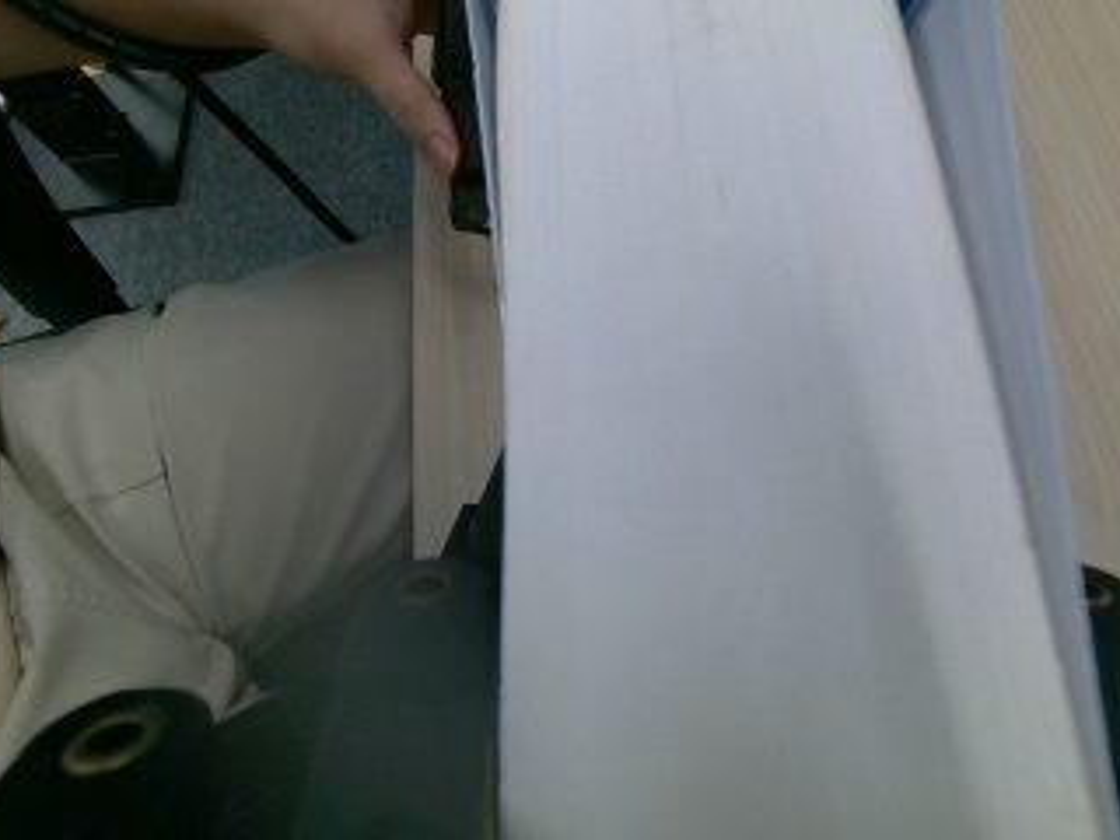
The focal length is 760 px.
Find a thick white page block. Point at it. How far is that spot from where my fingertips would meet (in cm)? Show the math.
Where the fingertips would meet: at (695, 463), depth ≈ 11.2 cm
Thick white page block: at (782, 673), depth ≈ 6.4 cm
Forward = object depth − fingertip depth = 6.4 − 11.2 = -4.8 cm
Right of the fingertips ≈ 0.4 cm
Down from the fingertips ≈ 1.5 cm
Straight-line distance = √(forward² + right² + down²) = √((-4.8)² + 0.4² + 1.5²) = 5.0 cm
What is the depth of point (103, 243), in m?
1.19
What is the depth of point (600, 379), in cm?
7.4
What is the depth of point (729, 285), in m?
0.08
